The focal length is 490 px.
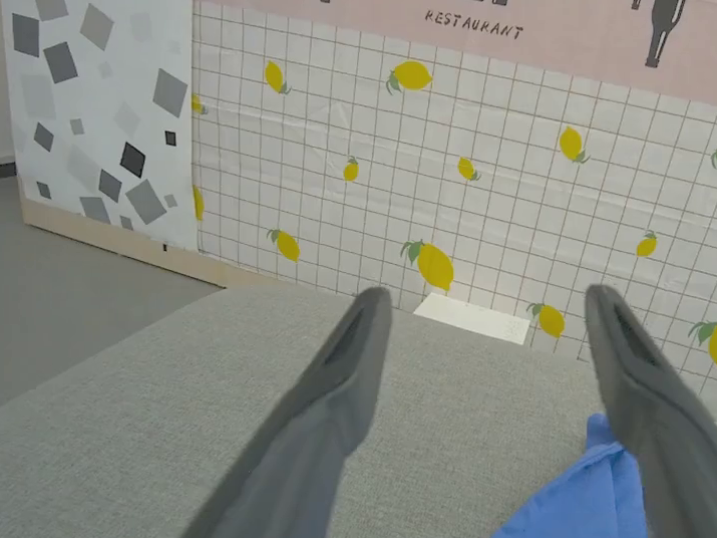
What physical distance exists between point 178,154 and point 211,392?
0.940m

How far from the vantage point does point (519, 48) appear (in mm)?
814

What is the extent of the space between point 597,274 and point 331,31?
682mm

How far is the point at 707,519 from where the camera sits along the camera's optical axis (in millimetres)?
65

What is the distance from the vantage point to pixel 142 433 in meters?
0.345

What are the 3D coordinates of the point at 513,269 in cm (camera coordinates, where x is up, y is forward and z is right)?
(0.1, 95.4, 30.7)

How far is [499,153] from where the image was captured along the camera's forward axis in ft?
2.919

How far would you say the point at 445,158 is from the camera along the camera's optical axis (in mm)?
938

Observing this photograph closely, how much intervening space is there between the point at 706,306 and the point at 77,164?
1.466 m

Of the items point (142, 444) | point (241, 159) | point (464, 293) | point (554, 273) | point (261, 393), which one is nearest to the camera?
point (142, 444)

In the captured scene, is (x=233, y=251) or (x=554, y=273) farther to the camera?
(x=233, y=251)

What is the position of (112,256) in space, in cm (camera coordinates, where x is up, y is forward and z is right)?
(3.4, 142.3, -62.3)

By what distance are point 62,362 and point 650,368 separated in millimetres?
1099

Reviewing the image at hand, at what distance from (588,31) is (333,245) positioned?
2.165ft

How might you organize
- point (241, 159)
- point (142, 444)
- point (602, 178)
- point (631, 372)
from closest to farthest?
point (631, 372), point (142, 444), point (602, 178), point (241, 159)

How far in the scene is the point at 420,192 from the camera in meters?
0.985

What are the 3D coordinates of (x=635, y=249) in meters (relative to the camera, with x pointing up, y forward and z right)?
(0.038, 0.834, 0.506)

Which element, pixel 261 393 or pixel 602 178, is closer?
pixel 261 393

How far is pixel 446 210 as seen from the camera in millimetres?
975

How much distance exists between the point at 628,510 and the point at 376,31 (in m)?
0.877

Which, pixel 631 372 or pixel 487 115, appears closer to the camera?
pixel 631 372

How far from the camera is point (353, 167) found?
1.031 m

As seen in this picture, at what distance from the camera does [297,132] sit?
106.0 centimetres
